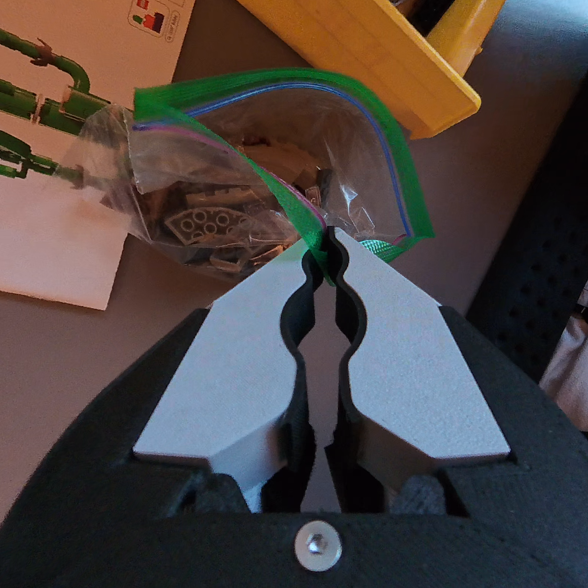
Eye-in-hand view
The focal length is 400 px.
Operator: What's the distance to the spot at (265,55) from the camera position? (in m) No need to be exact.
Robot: 0.23 m
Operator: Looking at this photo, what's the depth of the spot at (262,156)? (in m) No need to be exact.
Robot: 0.19 m
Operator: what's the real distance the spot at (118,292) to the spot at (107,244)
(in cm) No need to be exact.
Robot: 3 cm
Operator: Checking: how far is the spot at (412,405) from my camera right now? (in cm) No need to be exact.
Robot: 7 cm
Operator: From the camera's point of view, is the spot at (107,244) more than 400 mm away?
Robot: no
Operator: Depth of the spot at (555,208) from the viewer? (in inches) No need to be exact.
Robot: 12 in
